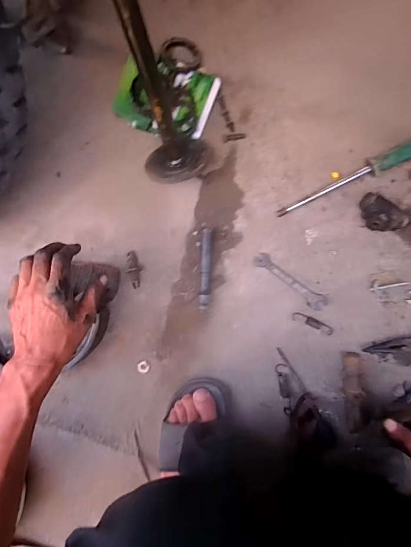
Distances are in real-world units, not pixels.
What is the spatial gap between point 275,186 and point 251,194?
40 millimetres

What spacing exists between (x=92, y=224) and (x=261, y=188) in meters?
0.282

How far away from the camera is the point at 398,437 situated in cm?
44.2

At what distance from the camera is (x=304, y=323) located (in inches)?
20.79

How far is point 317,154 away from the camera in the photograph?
1.718 feet

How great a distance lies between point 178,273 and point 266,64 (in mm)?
355

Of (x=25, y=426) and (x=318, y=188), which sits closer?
(x=25, y=426)

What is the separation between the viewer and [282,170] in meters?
0.530

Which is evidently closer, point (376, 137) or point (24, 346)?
point (24, 346)

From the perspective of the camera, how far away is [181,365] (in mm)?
557

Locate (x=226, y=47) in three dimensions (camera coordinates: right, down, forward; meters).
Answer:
(0.033, -0.352, 0.516)

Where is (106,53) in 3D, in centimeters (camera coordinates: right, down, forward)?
(-15.6, -34.9, 52.5)

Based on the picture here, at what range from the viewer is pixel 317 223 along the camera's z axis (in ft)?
1.738

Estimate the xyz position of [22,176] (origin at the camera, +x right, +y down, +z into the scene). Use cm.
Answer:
(-29.9, -15.9, 54.1)

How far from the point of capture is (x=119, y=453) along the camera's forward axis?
0.561 meters

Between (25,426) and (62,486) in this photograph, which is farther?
(62,486)

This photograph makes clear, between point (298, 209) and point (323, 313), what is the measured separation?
17.1cm

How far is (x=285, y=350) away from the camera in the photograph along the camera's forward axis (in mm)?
537

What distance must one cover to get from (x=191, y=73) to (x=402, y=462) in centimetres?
69.0

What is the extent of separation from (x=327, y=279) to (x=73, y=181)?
1.454 ft

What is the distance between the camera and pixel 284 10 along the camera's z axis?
50.2cm
